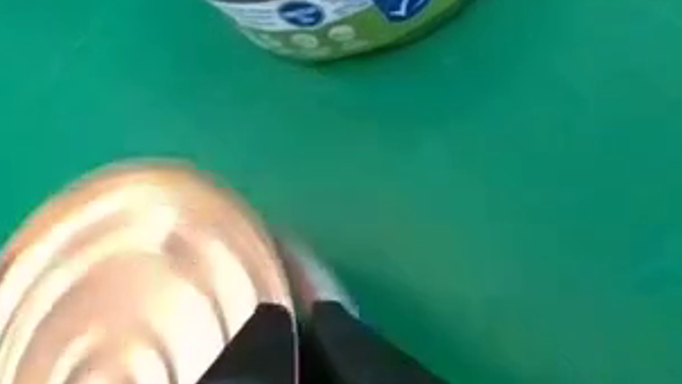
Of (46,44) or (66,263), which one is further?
(46,44)

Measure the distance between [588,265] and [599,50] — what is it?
0.04 meters

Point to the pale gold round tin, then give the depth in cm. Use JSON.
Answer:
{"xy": [102, 342], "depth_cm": 13.1}

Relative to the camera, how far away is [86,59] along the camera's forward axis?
23.0cm

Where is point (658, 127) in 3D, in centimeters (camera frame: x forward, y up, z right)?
(13.8, 1.1, 5.5)

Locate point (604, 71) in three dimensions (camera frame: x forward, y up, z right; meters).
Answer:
(0.146, 0.023, 0.049)

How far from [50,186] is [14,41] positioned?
0.07 m

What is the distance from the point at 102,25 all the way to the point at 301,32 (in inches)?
4.00

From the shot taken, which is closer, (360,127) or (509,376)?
(509,376)

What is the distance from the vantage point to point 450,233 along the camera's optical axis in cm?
14.9

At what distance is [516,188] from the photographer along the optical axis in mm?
146

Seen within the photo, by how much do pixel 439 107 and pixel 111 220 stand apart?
0.07 m

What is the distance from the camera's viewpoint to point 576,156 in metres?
0.14

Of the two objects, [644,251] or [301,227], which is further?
[301,227]

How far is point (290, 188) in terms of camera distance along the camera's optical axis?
0.563 ft

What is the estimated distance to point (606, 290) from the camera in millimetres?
132

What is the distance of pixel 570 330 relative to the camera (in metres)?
0.13

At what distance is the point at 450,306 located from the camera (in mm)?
144
